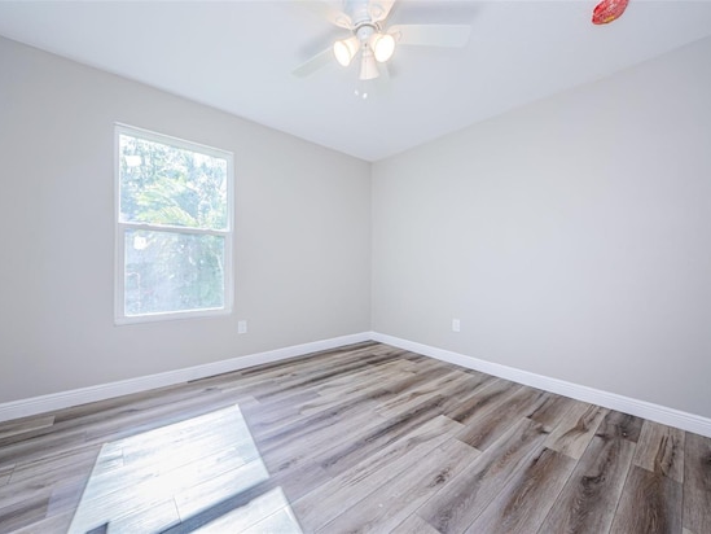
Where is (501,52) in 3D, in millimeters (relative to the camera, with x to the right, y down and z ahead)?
(965, -1422, 2043)

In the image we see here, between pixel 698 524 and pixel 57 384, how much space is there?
3.53m

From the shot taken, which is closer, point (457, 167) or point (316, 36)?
point (316, 36)

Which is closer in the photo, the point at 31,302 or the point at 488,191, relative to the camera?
the point at 31,302

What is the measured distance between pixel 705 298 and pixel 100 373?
161 inches

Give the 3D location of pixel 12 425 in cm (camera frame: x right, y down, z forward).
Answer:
(-215, 99, 182)

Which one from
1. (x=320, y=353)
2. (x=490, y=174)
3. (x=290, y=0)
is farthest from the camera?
(x=320, y=353)

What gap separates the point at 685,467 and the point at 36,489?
316cm

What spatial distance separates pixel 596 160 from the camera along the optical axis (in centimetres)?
233

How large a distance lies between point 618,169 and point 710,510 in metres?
1.99

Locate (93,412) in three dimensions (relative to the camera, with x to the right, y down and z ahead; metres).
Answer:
(-1.78, 0.99, 2.00)

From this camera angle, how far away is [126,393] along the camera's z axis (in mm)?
2274

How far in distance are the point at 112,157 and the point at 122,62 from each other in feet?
2.19

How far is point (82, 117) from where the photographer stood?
2.12 m

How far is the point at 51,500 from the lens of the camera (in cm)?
127

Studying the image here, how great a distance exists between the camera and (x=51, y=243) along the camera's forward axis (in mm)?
2005

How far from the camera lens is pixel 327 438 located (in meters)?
1.78

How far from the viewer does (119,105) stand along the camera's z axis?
2.27m

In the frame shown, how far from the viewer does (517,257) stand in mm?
2749

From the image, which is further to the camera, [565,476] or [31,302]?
[31,302]

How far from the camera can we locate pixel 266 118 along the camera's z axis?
9.61 feet

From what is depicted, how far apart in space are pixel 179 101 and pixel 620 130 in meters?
3.45

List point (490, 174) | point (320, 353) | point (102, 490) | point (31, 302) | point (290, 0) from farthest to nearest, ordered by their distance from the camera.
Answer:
point (320, 353), point (490, 174), point (31, 302), point (290, 0), point (102, 490)
